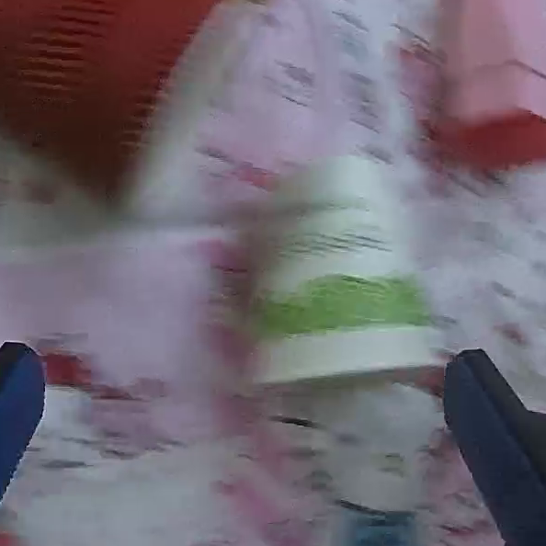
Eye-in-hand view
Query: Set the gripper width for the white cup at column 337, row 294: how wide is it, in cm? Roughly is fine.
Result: 6 cm
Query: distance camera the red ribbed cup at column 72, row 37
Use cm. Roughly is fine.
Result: 16 cm
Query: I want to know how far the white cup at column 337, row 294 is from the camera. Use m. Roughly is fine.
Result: 0.19 m
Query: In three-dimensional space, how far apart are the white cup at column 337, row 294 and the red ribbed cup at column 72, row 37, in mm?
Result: 120 mm
